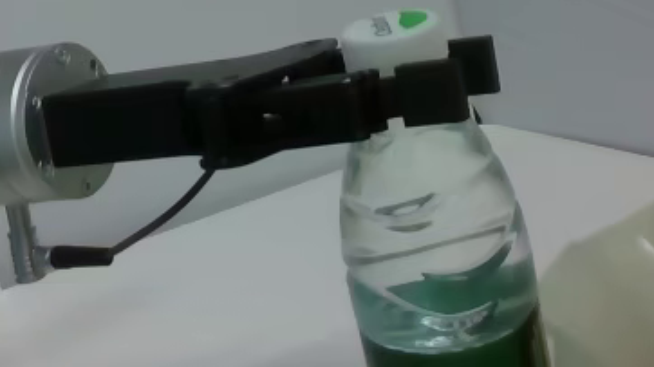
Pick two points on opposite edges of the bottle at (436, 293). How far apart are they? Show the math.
True size ≈ 6.1 cm
Edges: (355, 307), (535, 277)
Size in pixels = √((535 − 355)² + (307 − 277)²) = 182 px
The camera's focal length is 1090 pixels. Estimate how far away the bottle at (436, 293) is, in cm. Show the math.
Depth = focal length × true size ÷ size in pixels = 1090 × 6.1 ÷ 182 = 36.5 cm
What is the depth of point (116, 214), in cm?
83.3
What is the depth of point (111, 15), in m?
0.820
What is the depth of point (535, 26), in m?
0.812
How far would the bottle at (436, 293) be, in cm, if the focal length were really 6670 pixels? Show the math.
Depth = focal length × true size ÷ size in pixels = 6670 × 6.1 ÷ 182 = 223.6 cm
